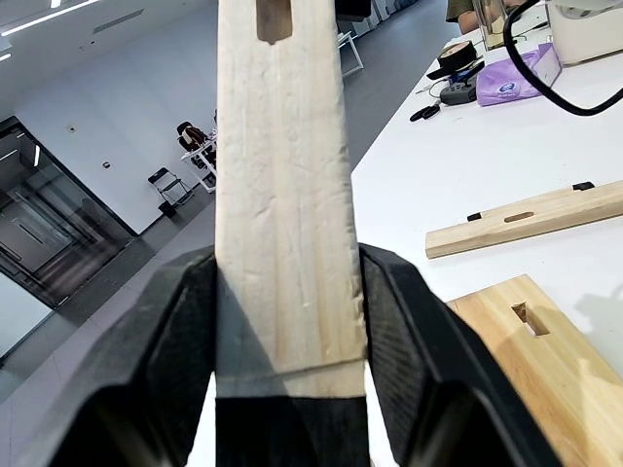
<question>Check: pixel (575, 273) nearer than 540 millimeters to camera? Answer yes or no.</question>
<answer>Yes</answer>
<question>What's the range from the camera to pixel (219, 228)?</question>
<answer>About 84 millimeters</answer>
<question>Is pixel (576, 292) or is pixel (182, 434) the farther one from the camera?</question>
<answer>Pixel (576, 292)</answer>
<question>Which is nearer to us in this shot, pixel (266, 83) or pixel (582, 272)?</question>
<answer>Pixel (266, 83)</answer>
